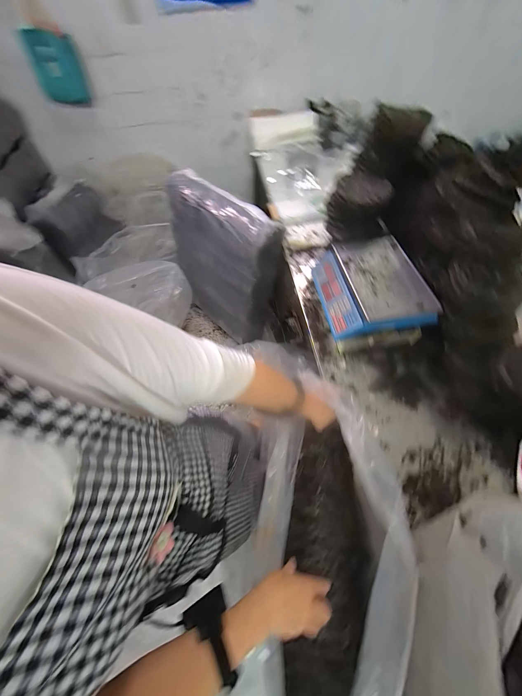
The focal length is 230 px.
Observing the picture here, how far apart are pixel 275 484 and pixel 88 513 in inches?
14.32

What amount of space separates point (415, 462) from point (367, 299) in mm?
495

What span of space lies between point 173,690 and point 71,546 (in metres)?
0.271

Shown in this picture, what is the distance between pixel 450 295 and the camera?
0.710 m

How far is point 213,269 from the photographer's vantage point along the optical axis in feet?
4.224

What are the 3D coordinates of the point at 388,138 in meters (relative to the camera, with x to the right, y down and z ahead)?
(0.487, -0.803, 0.894)

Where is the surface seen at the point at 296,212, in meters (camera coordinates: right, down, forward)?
(0.181, -0.686, 1.182)

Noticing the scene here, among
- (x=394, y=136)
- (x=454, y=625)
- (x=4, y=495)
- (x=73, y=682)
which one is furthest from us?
(x=394, y=136)

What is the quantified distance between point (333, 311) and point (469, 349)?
1.340ft

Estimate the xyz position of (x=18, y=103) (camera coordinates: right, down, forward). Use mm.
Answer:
(-1590, -1606, 1532)

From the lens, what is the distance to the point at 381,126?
883mm

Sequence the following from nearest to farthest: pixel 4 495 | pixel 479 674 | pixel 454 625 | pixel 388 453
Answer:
pixel 4 495, pixel 479 674, pixel 454 625, pixel 388 453

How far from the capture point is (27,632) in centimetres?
13.3

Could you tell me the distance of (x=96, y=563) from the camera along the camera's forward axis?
0.170 meters

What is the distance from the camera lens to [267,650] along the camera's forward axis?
1.154ft

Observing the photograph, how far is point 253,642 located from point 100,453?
1.213 feet

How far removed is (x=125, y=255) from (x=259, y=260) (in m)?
1.107

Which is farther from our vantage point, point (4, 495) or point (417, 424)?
point (417, 424)

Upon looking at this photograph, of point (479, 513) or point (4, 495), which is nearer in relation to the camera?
point (4, 495)

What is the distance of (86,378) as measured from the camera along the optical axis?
0.550ft

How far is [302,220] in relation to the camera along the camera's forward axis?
1.196 meters

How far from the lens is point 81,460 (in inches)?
6.49

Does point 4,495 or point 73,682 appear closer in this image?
point 4,495
